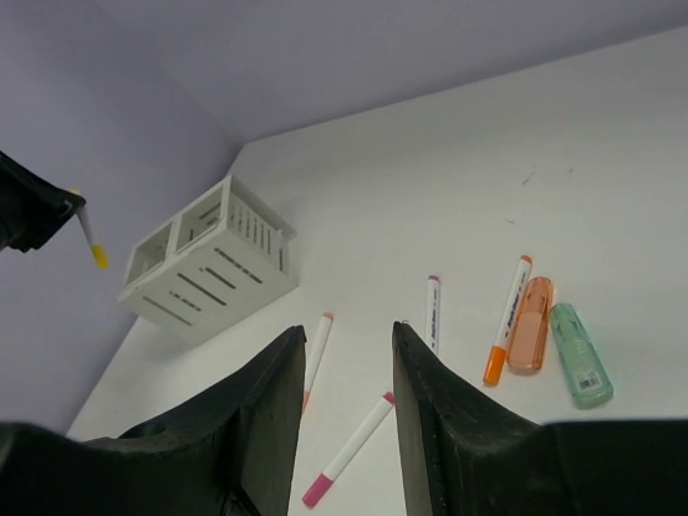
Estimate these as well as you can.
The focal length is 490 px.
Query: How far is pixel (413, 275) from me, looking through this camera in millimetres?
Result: about 513 millimeters
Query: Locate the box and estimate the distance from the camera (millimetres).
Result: (208, 274), 603 millimeters
